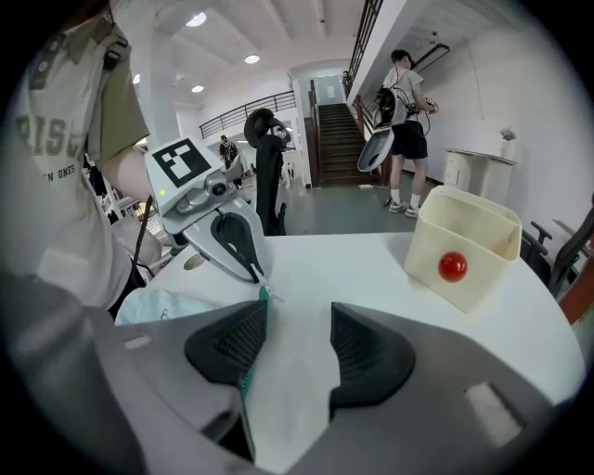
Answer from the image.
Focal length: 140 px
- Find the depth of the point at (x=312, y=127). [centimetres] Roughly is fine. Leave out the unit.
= 207
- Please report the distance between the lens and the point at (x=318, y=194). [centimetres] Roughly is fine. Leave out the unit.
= 231
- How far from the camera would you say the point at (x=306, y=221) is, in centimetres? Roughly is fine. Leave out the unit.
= 160
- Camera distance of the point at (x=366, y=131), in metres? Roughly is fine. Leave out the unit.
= 3.21
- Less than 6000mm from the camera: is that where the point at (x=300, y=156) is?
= yes
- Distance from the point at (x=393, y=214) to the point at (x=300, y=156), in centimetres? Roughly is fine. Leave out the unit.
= 203
